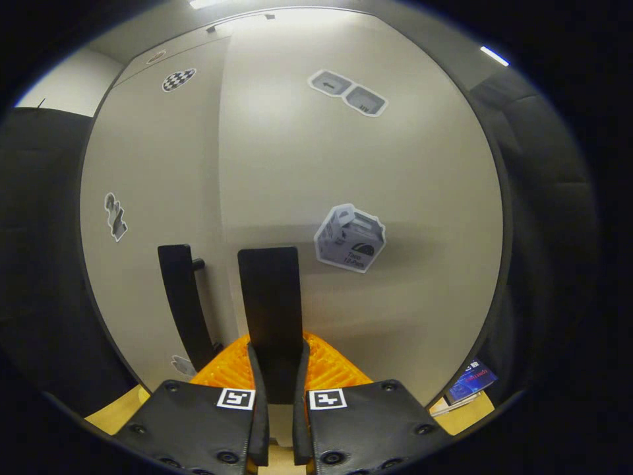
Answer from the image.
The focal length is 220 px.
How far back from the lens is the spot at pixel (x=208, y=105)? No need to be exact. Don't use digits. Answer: fifteen centimetres
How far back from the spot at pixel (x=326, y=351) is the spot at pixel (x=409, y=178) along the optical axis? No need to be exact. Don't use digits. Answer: four centimetres
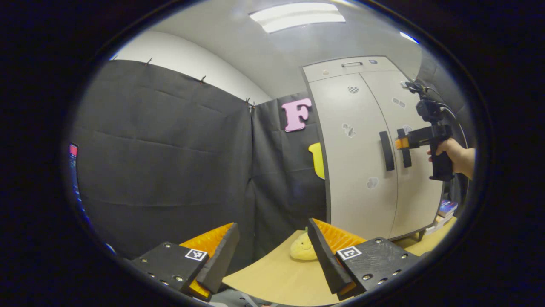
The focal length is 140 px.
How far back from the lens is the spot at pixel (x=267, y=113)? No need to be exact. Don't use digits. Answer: one hundred twenty-nine centimetres
